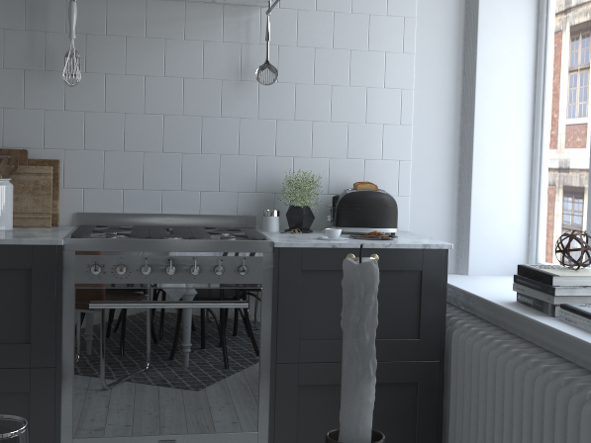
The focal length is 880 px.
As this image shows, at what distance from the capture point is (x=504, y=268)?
4.12 metres

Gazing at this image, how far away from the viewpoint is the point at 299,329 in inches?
135

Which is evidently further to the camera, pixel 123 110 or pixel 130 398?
pixel 123 110

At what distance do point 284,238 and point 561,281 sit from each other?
112cm

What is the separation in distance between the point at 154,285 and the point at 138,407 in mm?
469

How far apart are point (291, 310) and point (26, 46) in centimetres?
161

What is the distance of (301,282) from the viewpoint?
344 cm

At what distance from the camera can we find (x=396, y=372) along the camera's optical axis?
11.5ft

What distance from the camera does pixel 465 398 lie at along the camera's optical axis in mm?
3375

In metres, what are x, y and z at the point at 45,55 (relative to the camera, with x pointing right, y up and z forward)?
(-1.07, 0.71, 3.81)

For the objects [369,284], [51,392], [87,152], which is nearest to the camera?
[369,284]

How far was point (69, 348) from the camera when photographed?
3.31 metres

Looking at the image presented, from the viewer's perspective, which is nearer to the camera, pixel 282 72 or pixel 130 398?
pixel 130 398

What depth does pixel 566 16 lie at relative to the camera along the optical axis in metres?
3.86

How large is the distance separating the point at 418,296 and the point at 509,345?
21.4 inches

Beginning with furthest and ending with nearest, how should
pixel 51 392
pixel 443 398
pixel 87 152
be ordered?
pixel 87 152, pixel 443 398, pixel 51 392

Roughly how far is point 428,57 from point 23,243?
2.00 metres

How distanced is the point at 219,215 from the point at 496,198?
1.30 meters

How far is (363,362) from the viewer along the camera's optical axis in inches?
25.2

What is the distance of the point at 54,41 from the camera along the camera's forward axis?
12.5 ft

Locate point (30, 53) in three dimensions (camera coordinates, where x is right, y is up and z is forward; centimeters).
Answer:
(-113, 71, 380)

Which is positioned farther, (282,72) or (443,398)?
(282,72)

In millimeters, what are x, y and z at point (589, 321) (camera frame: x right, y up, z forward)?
(935, -320, 2752)
